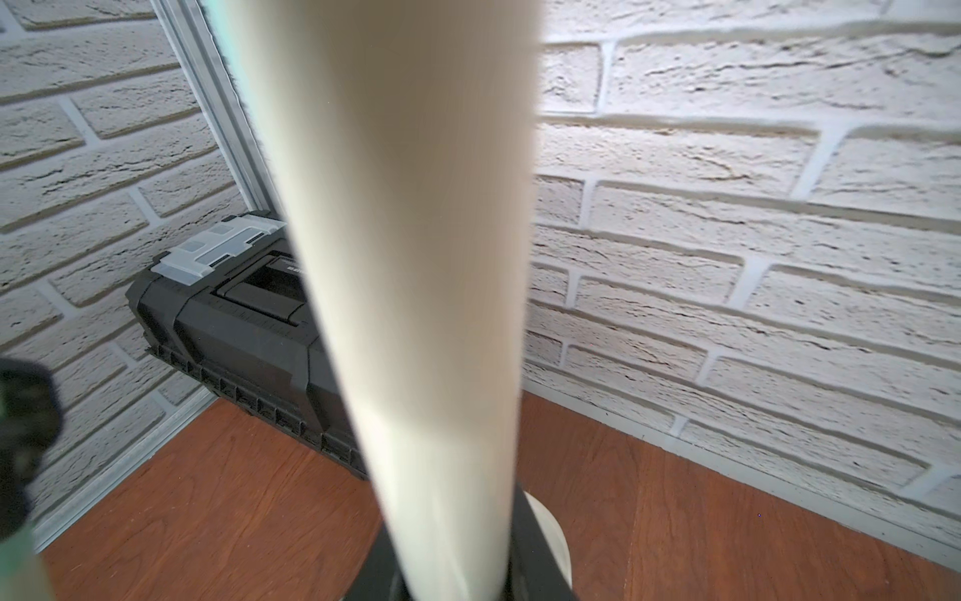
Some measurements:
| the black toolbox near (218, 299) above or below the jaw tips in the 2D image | Above. |
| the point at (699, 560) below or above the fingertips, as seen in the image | Below. |
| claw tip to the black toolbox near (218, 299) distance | 34 centimeters. |
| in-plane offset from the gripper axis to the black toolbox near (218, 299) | Left by 25 centimeters / down by 7 centimeters. |
